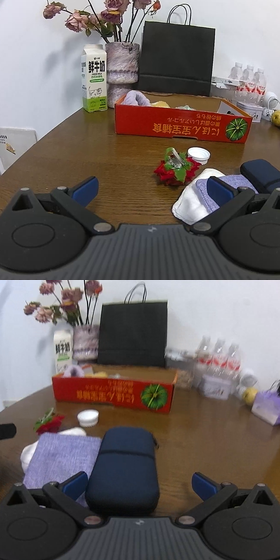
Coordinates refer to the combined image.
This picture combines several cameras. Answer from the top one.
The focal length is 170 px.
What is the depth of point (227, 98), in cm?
60.0
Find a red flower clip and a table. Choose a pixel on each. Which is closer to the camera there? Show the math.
Red flower clip: at (176, 170), depth ≈ 21.3 cm
Table: at (67, 143), depth ≈ 33.2 cm
Depths: 21.3 < 33.2
Answer: red flower clip
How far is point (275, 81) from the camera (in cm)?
64.9
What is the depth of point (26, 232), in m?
0.044
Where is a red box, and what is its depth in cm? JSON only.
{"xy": [181, 125], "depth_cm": 37.2}
